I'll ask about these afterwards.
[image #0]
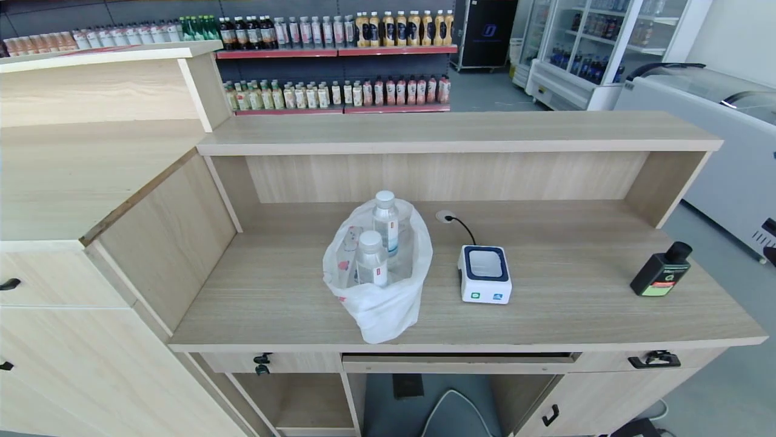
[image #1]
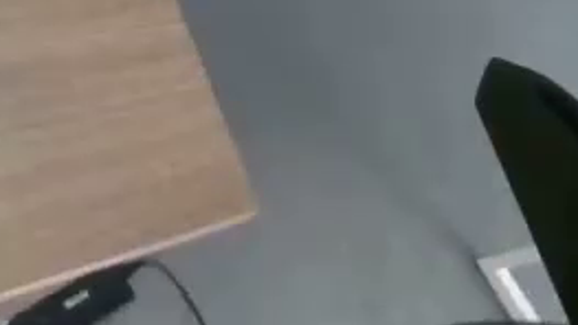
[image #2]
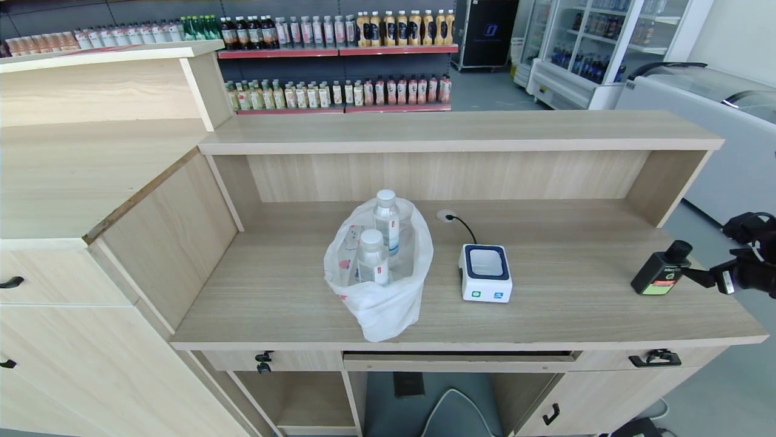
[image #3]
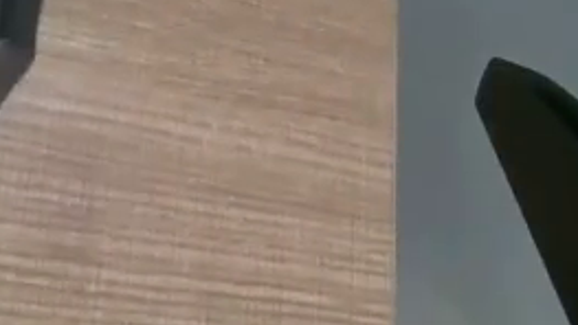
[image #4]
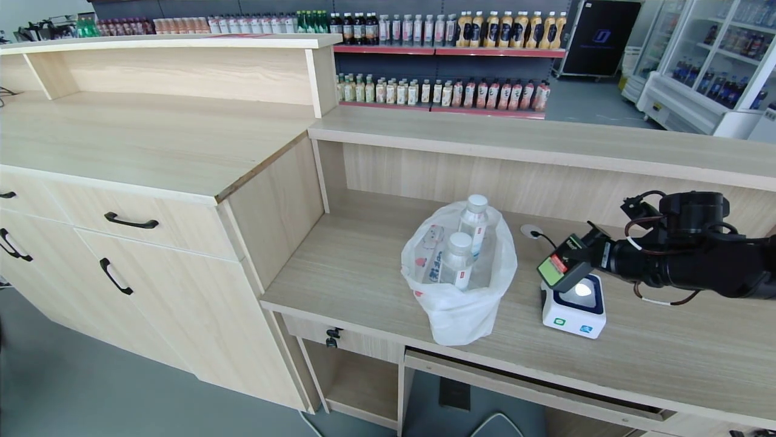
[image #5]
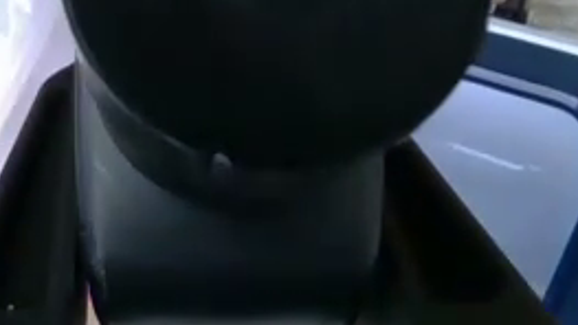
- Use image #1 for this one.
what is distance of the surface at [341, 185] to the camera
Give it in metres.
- 1.48 m
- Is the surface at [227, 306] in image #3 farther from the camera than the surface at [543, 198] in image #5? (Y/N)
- Y
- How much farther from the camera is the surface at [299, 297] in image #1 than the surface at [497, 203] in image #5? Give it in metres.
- 1.18 m
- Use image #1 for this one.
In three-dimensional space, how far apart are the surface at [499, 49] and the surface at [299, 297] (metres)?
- 0.90 m
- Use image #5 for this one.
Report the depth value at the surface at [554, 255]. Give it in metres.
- 0.17 m
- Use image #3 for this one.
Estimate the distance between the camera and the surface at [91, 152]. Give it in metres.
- 0.22 m
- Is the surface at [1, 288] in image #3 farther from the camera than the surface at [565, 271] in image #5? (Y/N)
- Y
